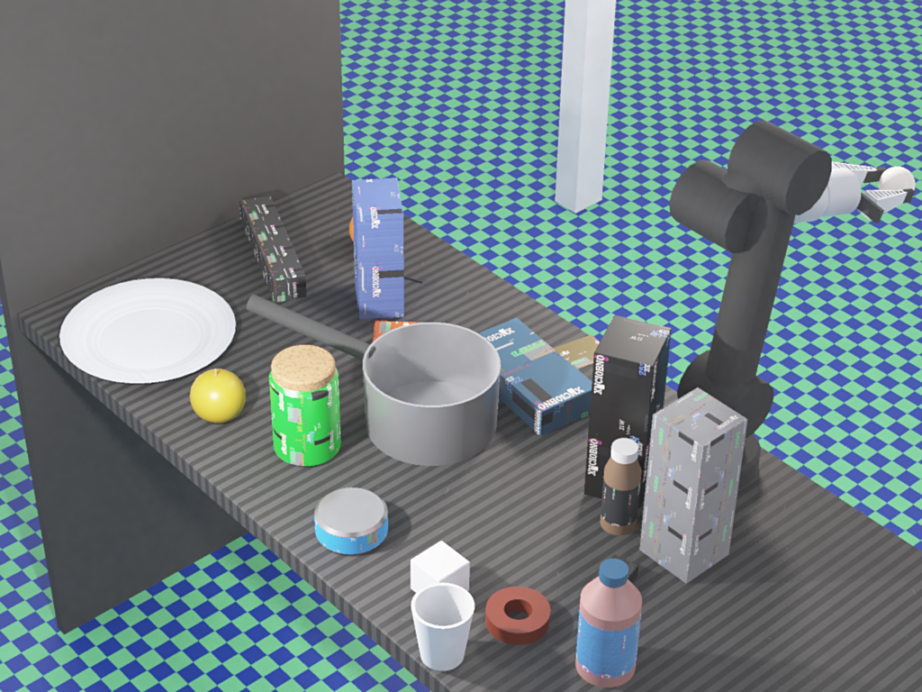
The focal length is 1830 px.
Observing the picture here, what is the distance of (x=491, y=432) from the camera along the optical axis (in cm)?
227.5

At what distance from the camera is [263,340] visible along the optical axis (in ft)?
8.014

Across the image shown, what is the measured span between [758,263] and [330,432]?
0.555 m

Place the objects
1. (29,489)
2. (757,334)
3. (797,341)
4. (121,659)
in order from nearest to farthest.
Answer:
(757,334) → (121,659) → (29,489) → (797,341)

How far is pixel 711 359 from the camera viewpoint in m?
2.147

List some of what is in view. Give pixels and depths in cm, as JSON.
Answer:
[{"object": "bottle", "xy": [609, 626], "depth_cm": 190.7}, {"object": "block", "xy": [439, 568], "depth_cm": 203.8}]

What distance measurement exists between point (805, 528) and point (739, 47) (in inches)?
96.23

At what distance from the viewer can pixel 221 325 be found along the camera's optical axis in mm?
2443

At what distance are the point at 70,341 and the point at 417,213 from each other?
148.9 cm

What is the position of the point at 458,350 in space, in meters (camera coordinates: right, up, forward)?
(-0.003, -0.006, 2.333)

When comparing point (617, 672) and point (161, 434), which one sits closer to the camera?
point (617, 672)

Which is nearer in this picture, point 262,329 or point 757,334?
point 757,334

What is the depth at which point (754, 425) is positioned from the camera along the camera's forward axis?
2.180 meters

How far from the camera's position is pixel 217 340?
7.934 ft

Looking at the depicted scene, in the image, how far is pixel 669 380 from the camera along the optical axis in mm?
3378

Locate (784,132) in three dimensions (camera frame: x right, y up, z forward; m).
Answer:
(0.356, 0.234, 2.012)

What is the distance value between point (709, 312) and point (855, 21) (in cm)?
131.7

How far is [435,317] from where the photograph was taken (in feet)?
8.162
